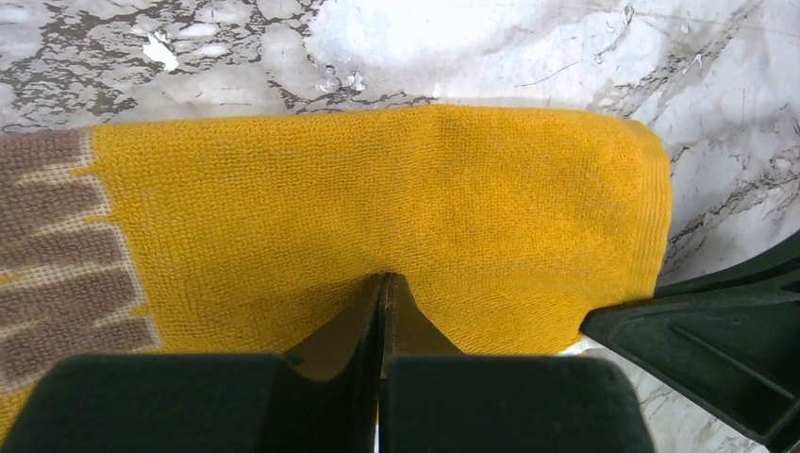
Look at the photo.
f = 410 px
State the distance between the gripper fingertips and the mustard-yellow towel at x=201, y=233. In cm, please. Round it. 6 cm
